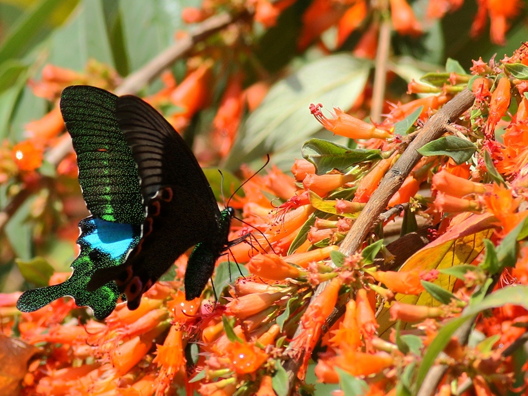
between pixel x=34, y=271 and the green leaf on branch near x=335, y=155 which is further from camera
Pixel x=34, y=271, by depth.
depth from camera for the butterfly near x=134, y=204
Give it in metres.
0.261 metres from the camera.
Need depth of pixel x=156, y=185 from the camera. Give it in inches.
It's about 9.6 inches away.
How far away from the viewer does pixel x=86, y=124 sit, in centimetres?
It's 25.2 centimetres away.
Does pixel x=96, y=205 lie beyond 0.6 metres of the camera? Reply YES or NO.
NO
